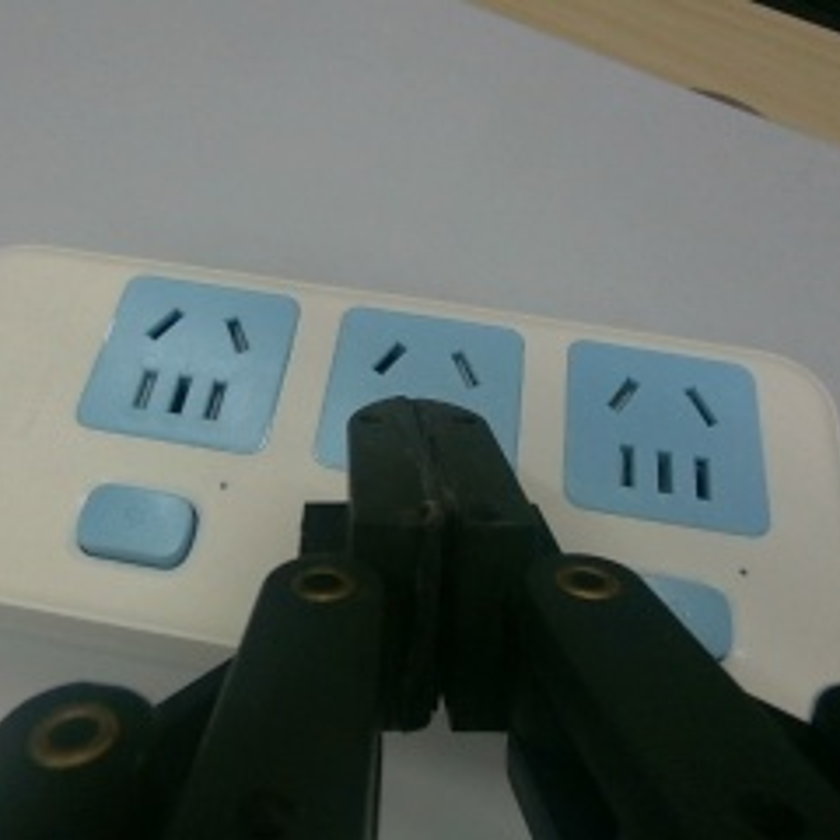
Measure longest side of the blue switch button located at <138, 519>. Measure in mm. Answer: 18 mm, roughly.
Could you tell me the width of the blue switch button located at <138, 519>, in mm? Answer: My estimate is 12 mm.
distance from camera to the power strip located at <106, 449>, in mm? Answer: The depth is 128 mm.
